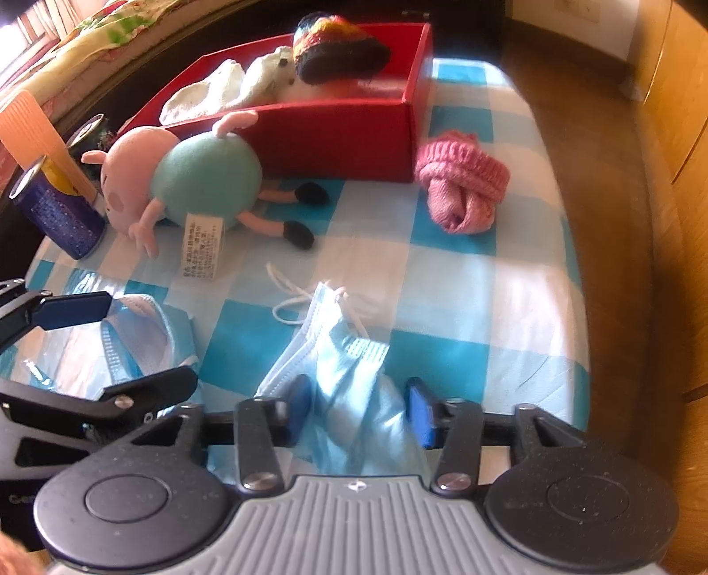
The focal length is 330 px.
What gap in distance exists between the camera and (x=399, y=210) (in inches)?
8.46

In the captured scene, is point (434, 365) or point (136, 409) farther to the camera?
point (434, 365)

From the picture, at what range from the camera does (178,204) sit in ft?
0.597

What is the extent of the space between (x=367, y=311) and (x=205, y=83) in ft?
0.897

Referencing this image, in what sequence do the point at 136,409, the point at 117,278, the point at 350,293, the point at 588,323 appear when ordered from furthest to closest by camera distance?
1. the point at 588,323
2. the point at 117,278
3. the point at 350,293
4. the point at 136,409

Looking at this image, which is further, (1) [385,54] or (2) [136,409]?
(1) [385,54]

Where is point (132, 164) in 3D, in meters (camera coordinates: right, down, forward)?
(-0.158, -0.100, 0.176)

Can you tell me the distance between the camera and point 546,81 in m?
0.716

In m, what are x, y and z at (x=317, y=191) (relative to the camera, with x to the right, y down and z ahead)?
(-0.028, -0.081, 0.221)

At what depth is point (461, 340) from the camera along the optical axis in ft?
0.566

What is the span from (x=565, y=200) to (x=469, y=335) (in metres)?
0.534

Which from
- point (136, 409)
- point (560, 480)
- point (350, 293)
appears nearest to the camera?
point (560, 480)

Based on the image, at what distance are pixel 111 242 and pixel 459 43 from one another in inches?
41.10

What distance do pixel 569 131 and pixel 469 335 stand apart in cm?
78.2

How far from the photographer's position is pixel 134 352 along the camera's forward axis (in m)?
0.167

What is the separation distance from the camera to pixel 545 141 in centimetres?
59.3

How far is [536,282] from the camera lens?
17.9 cm

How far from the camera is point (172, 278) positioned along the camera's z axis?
0.223 m

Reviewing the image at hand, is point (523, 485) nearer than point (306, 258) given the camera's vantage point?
Yes

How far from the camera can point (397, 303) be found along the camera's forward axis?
0.187 m

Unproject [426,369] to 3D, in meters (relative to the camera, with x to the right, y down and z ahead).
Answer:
(0.037, 0.032, 0.169)

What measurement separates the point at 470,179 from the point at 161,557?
0.194 m

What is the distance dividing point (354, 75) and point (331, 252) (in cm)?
14.4
